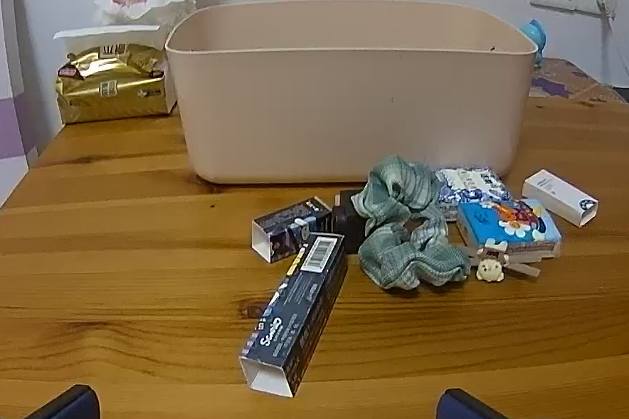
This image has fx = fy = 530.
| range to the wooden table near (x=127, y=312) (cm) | 32.4 |
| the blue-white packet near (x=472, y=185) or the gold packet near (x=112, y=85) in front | blue-white packet |
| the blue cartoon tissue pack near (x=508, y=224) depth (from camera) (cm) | 33.6 |
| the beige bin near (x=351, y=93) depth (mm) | 363 |
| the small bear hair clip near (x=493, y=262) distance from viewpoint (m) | 0.321 |
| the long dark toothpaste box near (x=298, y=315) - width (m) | 0.035 |
